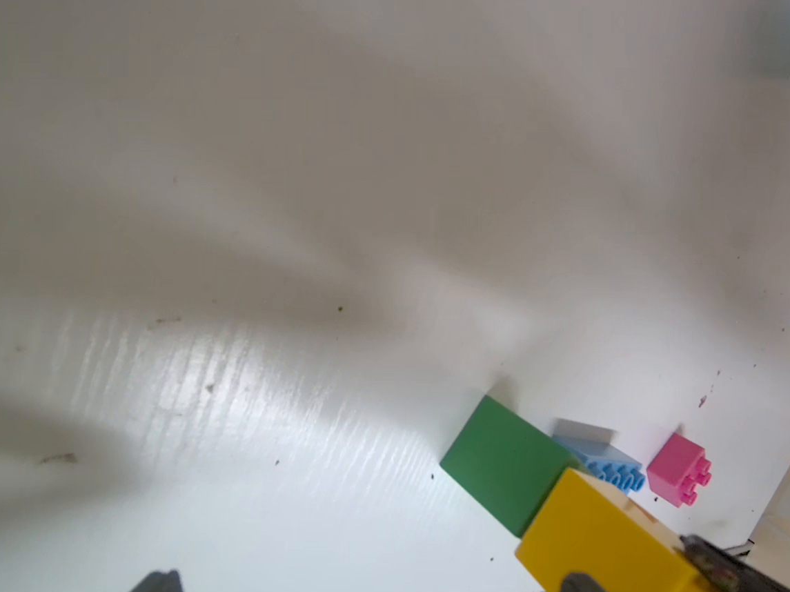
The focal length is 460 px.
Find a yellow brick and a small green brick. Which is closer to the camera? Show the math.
Yellow brick: at (590, 533), depth ≈ 13.8 cm
Small green brick: at (507, 464), depth ≈ 16.2 cm
Comparison: 13.8 < 16.2
Answer: yellow brick
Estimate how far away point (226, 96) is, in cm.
9.2
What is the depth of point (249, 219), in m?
0.10
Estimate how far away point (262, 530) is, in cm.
13.7
